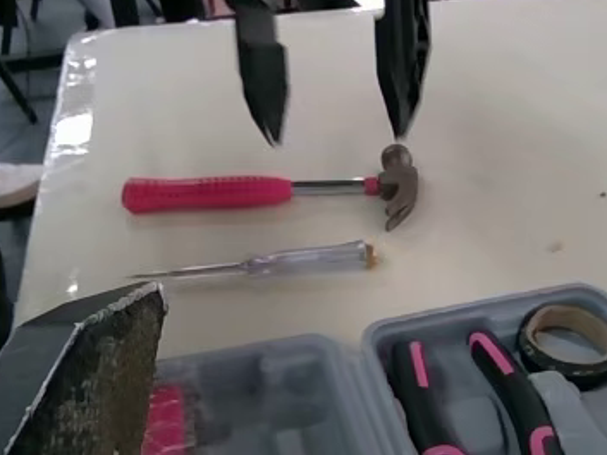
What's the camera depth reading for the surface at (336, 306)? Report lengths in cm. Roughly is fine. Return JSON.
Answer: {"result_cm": 33}
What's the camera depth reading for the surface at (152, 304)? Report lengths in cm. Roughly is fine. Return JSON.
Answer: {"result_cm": 10}
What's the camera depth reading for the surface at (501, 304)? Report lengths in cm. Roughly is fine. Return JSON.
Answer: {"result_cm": 29}
